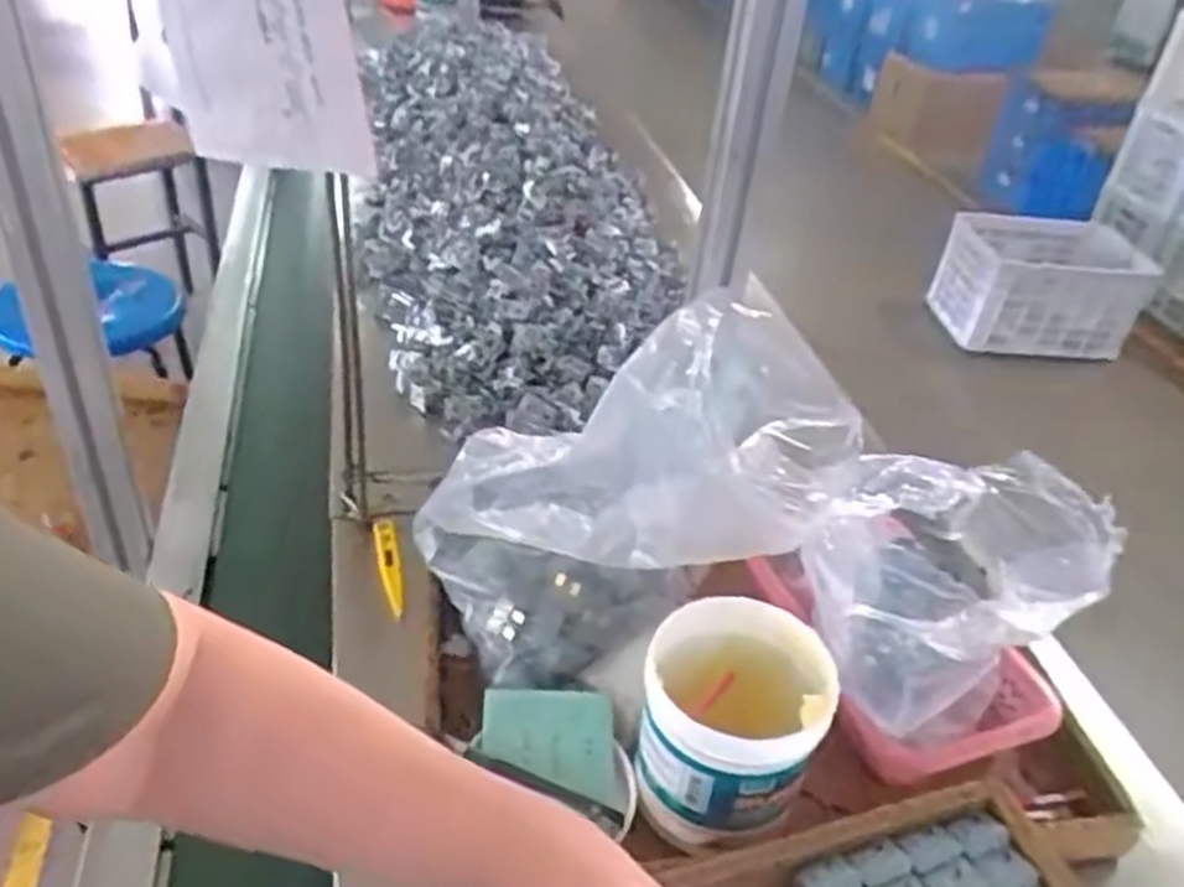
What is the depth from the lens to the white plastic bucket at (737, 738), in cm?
62.4
